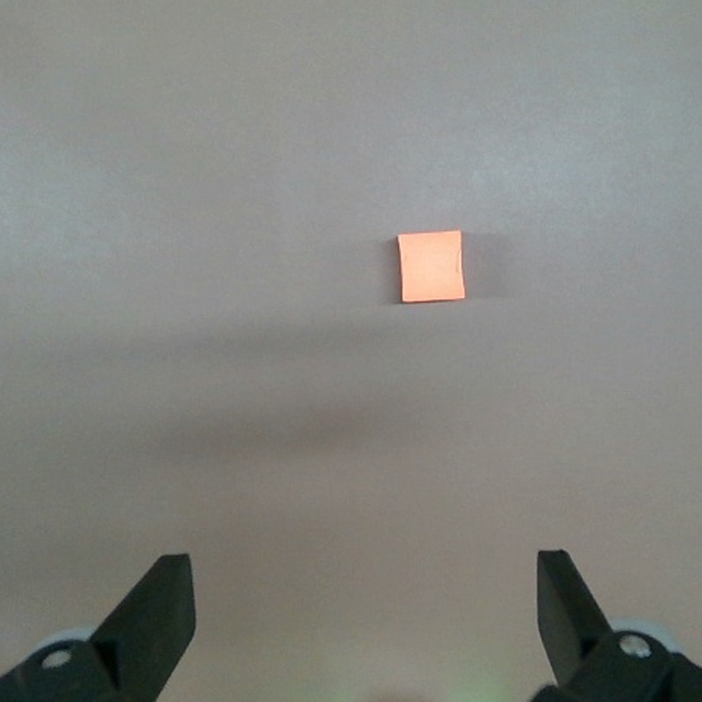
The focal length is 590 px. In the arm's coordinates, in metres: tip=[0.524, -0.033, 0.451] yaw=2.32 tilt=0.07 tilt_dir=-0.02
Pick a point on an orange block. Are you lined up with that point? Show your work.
Orange block: at (431, 268)
Where the gripper would land: (412, 330)
Gap right in the image: about 0.021 m
Gap up in the image: about 0.067 m
Image right, in the arm's axes = (cos(yaw), sin(yaw)) = (cos(2.32), sin(2.32)) = (-0.681, 0.732)
Image up, in the arm's axes = (-sin(yaw), cos(yaw)) = (-0.732, -0.681)
Move = gap right * image right + gap up * image up = 0.021 * (-0.681, 0.732) + 0.067 * (-0.732, -0.681) = (-0.063, -0.030) m
New position = tip + move = (0.524, -0.033) + (-0.063, -0.030) = (0.461, -0.063) m
Length of the move = sqrt((-0.063)^2 + (-0.030)^2) = 0.070 m
Lined up (within 0.02 m)? 0.070 >= 0.02, so no
